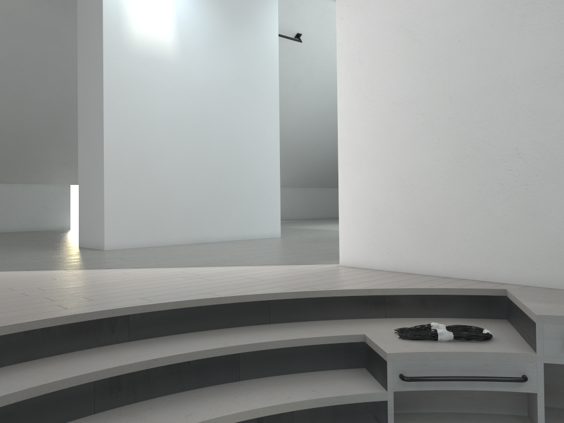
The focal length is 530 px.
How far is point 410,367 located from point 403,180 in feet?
5.45

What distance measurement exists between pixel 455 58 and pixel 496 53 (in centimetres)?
28

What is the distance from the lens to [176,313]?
2.77 metres

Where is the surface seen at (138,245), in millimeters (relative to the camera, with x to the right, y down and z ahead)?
(-1657, 391, 6090)

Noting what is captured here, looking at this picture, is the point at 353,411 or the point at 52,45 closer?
the point at 353,411

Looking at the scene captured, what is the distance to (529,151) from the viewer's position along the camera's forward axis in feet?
10.3

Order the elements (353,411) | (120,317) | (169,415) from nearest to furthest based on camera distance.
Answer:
(169,415) → (353,411) → (120,317)

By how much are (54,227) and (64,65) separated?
11.8ft

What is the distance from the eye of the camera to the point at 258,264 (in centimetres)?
435

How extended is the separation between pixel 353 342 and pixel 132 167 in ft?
13.3

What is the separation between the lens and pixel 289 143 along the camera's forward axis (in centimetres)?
1290

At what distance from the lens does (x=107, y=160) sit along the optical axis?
5.82 metres

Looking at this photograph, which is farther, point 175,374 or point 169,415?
point 175,374

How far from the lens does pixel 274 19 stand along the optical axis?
7526 millimetres

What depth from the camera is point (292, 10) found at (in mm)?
9244

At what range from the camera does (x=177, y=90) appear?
643 cm

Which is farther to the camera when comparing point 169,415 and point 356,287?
point 356,287

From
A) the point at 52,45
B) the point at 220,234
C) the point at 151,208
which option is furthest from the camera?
the point at 52,45

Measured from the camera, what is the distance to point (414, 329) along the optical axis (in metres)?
2.75

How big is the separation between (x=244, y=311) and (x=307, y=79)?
883cm

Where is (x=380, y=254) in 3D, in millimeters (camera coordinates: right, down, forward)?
(727, 316, 3929)

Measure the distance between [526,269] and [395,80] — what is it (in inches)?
61.6

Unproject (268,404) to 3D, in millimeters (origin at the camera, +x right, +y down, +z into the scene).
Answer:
(-59, 818, 2275)
